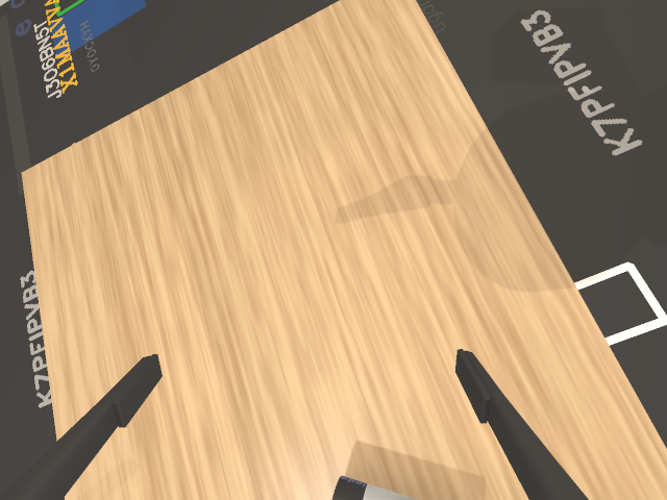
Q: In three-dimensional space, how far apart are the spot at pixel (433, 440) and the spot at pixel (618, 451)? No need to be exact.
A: approximately 8 cm
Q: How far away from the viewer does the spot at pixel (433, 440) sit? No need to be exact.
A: approximately 17 cm
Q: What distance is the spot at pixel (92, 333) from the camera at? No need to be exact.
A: approximately 23 cm
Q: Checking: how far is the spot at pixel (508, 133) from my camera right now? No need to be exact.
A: approximately 19 cm
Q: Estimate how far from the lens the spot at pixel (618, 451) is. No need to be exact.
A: approximately 16 cm
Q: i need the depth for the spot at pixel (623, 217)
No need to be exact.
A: approximately 17 cm
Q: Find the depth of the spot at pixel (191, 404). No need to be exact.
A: approximately 21 cm
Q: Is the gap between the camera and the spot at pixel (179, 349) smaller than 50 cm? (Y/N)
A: Y
